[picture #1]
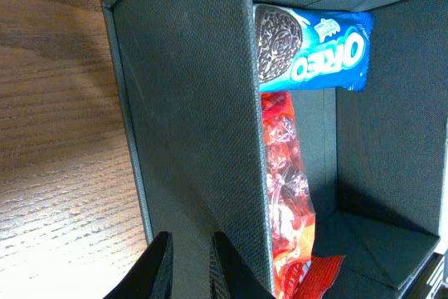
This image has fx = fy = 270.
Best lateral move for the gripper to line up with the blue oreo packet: right.
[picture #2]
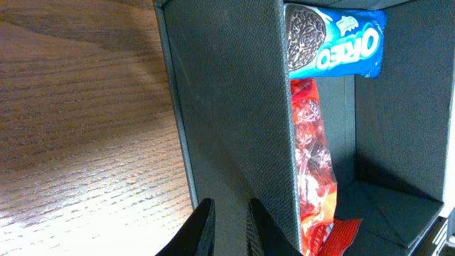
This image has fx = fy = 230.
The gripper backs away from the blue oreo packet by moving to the left.
